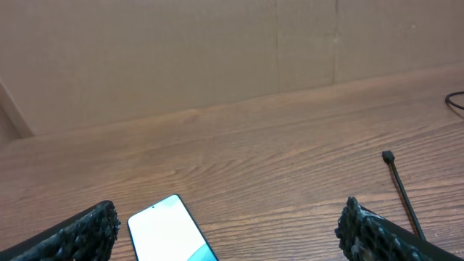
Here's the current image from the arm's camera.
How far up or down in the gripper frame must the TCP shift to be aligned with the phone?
down: 0.166 m
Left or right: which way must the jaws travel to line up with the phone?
left
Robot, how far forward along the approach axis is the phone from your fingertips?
approximately 0.123 m
